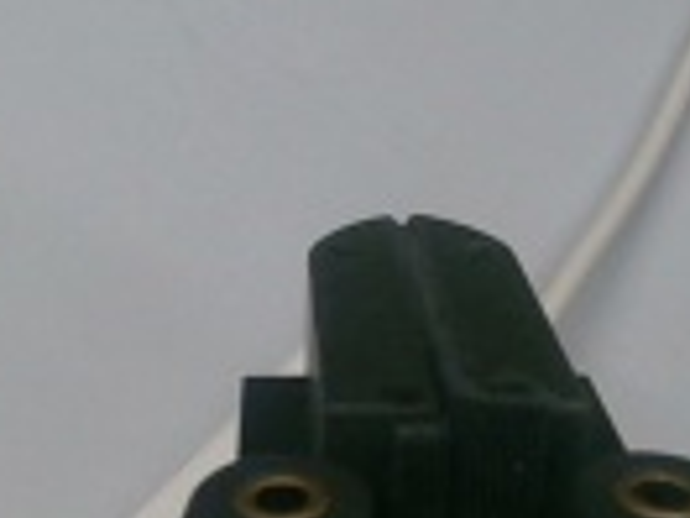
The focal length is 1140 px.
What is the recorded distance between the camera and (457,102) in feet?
1.080

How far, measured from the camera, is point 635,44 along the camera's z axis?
34.9 centimetres

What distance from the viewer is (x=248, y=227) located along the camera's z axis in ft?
0.970

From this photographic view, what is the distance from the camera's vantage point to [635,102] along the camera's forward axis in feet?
1.097

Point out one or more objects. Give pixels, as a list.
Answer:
- cable [671,117]

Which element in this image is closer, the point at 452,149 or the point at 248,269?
the point at 248,269

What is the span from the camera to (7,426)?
25.6 cm

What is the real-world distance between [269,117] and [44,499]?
127 millimetres

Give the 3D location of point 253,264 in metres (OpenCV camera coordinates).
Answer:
(-0.024, 0.001, 0.289)

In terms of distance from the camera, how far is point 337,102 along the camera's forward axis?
0.326 meters

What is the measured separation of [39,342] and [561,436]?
0.699 feet

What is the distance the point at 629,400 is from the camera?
274 millimetres

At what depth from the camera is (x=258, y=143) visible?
31.4 cm

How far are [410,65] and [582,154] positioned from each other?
57 millimetres

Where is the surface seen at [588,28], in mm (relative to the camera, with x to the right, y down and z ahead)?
(74, -71, 351)

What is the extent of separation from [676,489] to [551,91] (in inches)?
10.70
